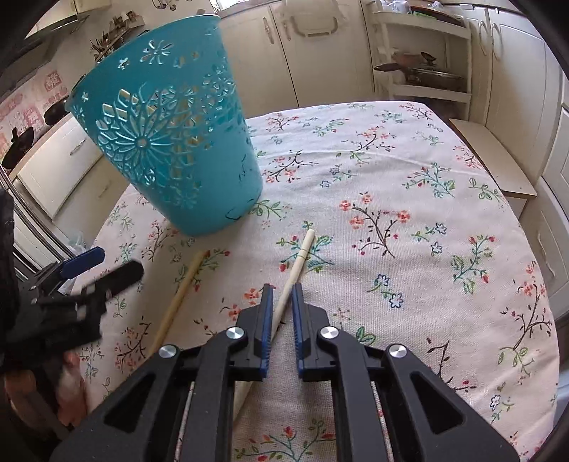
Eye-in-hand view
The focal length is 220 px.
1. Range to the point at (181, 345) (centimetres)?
12.5
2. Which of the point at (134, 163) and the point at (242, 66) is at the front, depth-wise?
point at (134, 163)
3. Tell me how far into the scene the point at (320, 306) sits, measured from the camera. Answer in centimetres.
12.1
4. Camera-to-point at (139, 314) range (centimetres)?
14.8
